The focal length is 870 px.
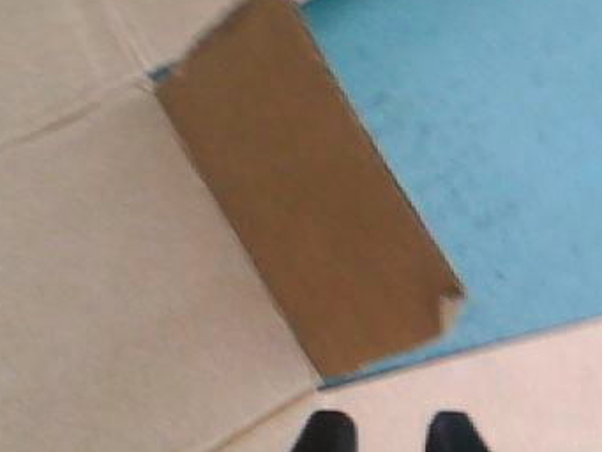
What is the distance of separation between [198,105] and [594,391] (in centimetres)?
14.3

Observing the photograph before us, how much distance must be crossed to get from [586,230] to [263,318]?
10.1cm

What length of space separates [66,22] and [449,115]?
10.8 cm

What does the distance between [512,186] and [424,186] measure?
0.090ft

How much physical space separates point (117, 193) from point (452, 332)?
101 mm

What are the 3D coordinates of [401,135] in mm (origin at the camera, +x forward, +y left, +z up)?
(252, -29, 26)

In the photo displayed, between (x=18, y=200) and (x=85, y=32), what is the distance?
0.156 ft

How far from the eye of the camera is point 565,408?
25.5 cm

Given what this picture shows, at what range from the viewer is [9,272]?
0.233 meters

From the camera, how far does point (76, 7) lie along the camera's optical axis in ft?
0.784

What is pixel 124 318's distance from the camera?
23.6 centimetres

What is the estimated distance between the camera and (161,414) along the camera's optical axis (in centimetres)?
23.6

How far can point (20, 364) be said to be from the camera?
232 millimetres

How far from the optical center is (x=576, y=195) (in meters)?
0.259

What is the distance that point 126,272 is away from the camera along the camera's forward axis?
0.237 meters

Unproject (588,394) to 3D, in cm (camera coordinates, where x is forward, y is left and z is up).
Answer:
(25.6, -8.7, -5.1)

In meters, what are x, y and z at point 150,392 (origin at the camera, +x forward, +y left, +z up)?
(0.236, 0.040, -0.044)

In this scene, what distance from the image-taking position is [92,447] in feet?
0.765
